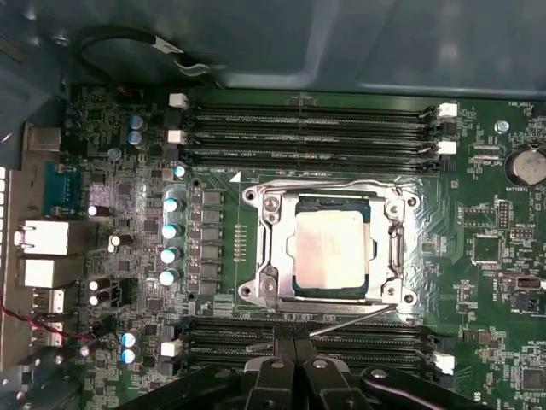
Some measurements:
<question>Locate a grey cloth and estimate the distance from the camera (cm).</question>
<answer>not found</answer>
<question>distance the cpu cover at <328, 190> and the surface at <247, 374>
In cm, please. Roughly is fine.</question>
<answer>12</answer>
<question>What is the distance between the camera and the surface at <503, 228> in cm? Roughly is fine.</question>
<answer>20</answer>
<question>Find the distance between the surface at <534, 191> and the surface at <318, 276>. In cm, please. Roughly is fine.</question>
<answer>14</answer>
